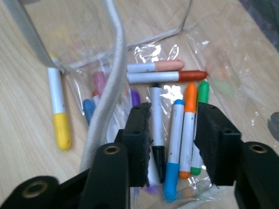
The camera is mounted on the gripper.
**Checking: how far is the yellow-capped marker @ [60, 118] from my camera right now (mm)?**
248 mm

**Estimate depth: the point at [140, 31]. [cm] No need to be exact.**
31 cm

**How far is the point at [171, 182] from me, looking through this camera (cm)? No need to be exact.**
23 cm

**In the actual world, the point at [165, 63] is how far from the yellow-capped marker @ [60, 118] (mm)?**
161 mm

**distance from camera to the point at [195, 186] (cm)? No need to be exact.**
25 cm

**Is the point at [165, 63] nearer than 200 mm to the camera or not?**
Nope

